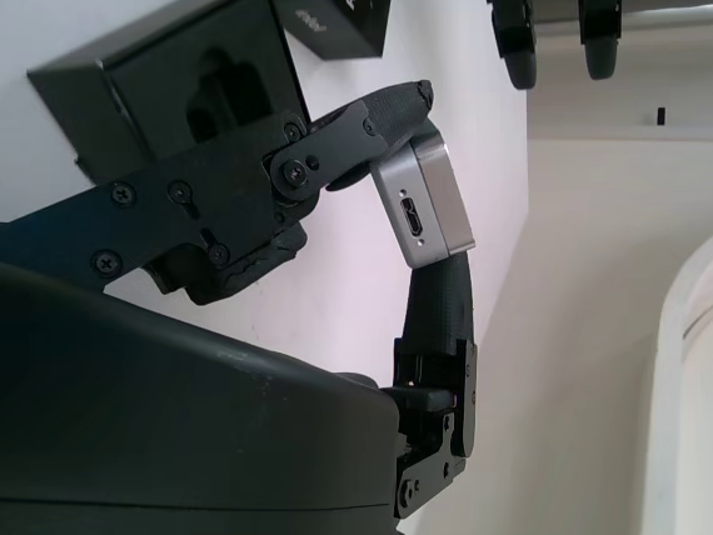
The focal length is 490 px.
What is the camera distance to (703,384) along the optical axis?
2.504 ft

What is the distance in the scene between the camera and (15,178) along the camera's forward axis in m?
0.16

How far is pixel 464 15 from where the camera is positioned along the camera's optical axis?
1.662 feet

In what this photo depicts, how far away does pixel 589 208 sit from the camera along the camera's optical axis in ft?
3.31

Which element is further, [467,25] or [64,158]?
[467,25]

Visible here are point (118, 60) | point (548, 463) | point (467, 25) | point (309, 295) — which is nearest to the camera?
point (118, 60)

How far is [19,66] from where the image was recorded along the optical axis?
0.511ft

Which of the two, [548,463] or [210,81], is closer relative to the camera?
[210,81]

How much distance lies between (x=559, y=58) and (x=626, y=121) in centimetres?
34.7

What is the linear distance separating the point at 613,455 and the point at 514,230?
40.3 cm

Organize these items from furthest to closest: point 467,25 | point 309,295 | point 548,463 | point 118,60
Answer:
1. point 548,463
2. point 467,25
3. point 309,295
4. point 118,60

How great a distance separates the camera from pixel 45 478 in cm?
5.0

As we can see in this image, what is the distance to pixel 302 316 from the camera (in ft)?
1.07

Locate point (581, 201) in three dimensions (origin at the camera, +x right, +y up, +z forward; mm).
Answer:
(470, 137, 1024)

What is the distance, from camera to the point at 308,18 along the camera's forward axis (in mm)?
253

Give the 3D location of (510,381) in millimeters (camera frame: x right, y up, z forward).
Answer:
(262, -194, 829)

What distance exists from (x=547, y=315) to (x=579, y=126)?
0.54 metres

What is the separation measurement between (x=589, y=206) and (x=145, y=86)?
1.02 meters

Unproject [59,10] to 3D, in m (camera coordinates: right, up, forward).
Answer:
(-0.099, 0.085, 0.164)

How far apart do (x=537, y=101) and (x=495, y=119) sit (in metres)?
0.74

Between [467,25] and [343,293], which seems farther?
[467,25]

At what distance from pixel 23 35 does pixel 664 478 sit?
0.75 meters

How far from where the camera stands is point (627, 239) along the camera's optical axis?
942 mm
